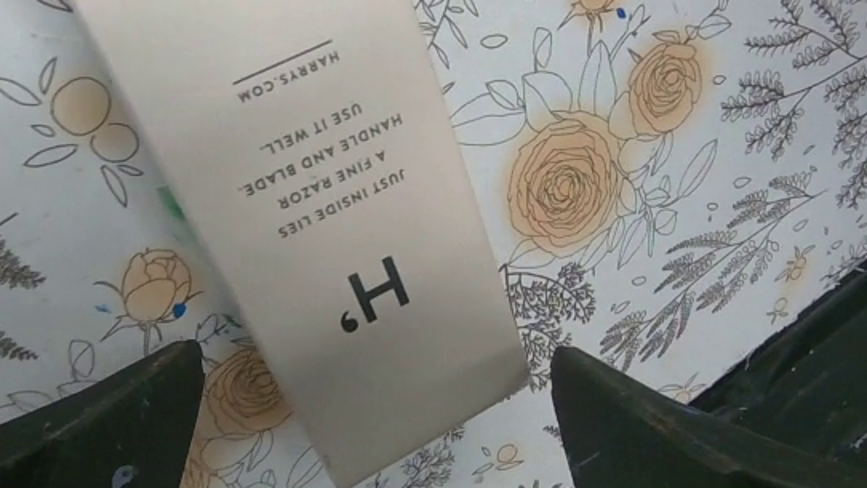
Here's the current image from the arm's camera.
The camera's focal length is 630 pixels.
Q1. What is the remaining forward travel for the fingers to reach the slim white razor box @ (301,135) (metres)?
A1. 0.015

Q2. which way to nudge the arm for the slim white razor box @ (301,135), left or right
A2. left

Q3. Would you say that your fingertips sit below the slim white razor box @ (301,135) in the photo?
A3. yes

